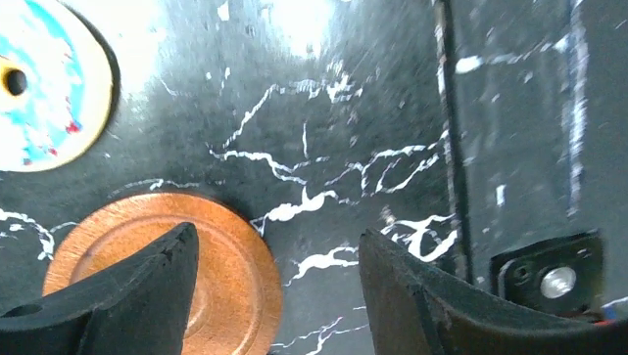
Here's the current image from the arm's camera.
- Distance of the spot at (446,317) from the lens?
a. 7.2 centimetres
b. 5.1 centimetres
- a. 7.2 centimetres
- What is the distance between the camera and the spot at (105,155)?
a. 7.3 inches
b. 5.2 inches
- a. 7.3 inches
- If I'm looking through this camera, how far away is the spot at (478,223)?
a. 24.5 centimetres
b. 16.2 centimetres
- a. 24.5 centimetres
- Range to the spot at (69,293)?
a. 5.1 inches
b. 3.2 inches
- b. 3.2 inches
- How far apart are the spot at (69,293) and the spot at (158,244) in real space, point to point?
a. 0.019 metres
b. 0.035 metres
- b. 0.035 metres
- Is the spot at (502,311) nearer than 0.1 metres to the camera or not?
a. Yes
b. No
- a. Yes
